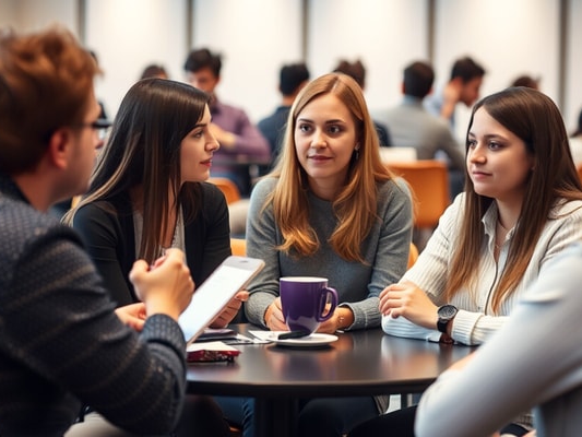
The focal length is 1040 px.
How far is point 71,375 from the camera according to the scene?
1362 millimetres

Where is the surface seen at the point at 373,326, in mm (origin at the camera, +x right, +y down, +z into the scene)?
(185, 240, 2322)

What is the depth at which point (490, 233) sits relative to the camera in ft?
7.65

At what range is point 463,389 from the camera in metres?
1.37

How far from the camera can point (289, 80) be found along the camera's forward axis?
674 cm

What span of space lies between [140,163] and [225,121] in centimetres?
432

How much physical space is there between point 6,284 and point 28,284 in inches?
1.1

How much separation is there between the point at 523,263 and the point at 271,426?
654mm

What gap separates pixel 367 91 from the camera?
9138 millimetres

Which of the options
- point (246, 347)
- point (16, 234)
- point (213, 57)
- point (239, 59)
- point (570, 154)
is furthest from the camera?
point (239, 59)

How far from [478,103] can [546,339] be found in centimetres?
112

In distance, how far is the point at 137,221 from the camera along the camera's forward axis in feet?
7.97

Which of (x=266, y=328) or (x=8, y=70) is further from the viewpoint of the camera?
(x=266, y=328)

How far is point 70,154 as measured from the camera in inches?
57.4

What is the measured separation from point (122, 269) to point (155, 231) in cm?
12

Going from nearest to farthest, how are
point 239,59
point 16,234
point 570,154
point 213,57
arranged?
point 16,234 < point 570,154 < point 213,57 < point 239,59

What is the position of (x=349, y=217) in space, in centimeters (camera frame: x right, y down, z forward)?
(15, 0, 261)

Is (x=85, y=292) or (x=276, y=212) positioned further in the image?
(x=276, y=212)

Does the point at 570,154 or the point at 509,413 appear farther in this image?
the point at 570,154

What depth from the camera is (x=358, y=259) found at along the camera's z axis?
261cm

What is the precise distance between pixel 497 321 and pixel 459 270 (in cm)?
30

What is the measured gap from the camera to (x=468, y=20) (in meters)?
9.36

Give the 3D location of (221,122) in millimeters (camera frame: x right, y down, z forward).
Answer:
(-452, -618, 6739)
